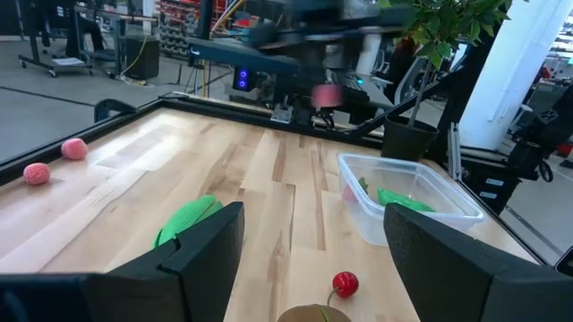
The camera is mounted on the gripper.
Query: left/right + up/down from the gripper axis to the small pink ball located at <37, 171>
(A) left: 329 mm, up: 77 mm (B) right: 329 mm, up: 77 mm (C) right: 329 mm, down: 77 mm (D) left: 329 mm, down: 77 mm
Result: (D) left: 329 mm, down: 77 mm
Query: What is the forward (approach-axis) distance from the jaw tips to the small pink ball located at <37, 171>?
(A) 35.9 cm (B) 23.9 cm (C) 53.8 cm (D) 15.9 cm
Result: (B) 23.9 cm
